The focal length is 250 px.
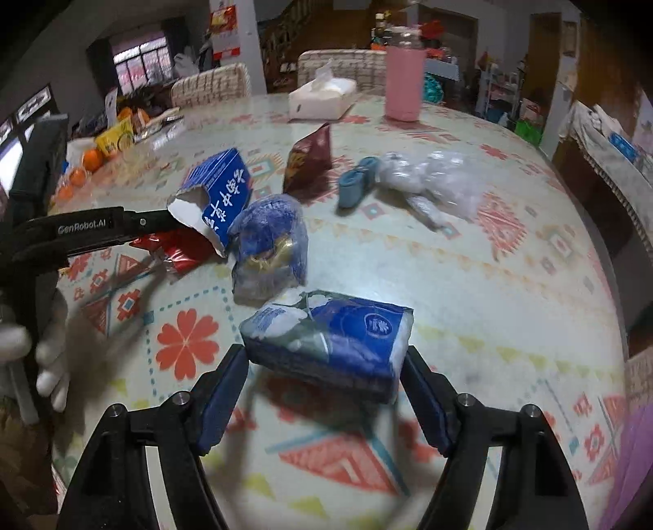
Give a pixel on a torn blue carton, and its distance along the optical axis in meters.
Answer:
(220, 192), 0.190 meters

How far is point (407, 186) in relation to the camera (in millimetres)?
210

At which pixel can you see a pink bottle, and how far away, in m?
(405, 86), 0.311 m

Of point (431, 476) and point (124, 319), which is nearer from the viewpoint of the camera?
point (431, 476)

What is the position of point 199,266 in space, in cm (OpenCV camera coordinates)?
(-10.3, -1.3, 19.3)

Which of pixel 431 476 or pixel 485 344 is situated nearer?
pixel 431 476

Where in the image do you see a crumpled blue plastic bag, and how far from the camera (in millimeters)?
[269, 244], 162 millimeters

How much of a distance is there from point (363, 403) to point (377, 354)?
5.6cm

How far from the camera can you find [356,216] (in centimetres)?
21.4

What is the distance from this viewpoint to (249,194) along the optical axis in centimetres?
24.1

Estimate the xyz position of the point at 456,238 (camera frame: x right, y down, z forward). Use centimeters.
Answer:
(11.7, -3.8, 19.4)

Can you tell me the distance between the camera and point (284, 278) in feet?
0.542

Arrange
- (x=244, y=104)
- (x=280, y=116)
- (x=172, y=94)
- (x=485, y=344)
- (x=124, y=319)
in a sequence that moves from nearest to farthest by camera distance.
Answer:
(x=485, y=344), (x=124, y=319), (x=280, y=116), (x=244, y=104), (x=172, y=94)

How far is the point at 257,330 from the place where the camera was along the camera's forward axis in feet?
0.345

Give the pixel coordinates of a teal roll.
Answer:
(354, 188)

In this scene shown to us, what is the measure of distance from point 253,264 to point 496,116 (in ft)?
13.310

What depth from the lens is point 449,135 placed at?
33.6 centimetres

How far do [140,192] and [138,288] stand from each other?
0.695ft

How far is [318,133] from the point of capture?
22.9cm

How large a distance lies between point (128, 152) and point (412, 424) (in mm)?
811

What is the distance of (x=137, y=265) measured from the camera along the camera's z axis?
7.96 inches

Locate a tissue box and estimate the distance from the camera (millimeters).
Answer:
(321,97), 336 millimeters

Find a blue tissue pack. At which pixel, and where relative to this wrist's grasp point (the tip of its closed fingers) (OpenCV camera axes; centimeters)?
(338, 333), offset (0.5, -1.6, -3.3)
